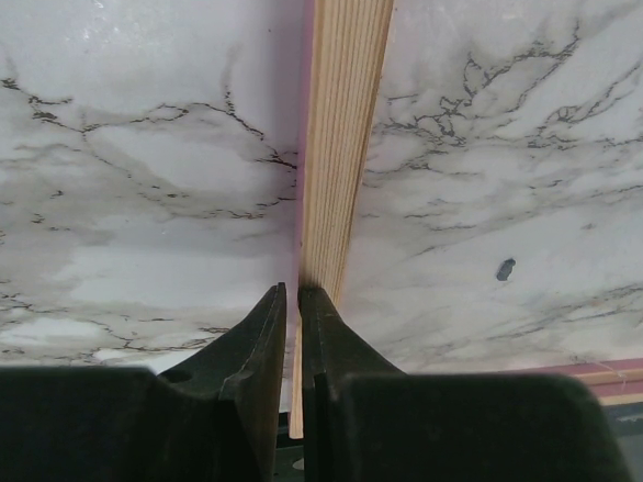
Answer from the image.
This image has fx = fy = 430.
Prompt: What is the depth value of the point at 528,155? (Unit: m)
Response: 0.143 m

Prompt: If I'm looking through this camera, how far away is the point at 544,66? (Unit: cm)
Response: 12.0 cm

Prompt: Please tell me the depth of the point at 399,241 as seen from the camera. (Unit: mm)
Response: 165 mm

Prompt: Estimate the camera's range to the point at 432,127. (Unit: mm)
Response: 130 mm

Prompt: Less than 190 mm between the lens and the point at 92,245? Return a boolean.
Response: True

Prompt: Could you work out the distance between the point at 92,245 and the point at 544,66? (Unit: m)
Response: 0.153 m

